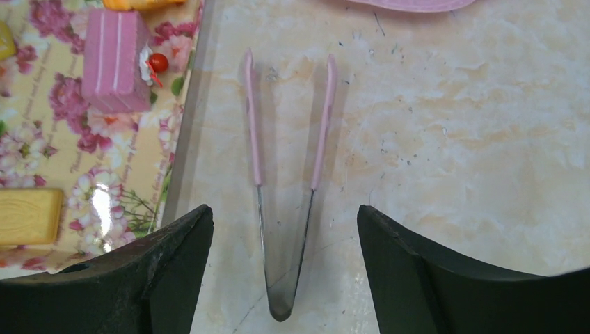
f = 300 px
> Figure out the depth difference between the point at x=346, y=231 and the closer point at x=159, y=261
12.2 centimetres
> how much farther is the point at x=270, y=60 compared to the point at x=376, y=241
11.8 centimetres
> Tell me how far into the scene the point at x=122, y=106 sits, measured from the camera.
20.7 centimetres
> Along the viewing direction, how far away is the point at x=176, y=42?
23.1 centimetres
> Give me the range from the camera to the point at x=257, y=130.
22.2 centimetres
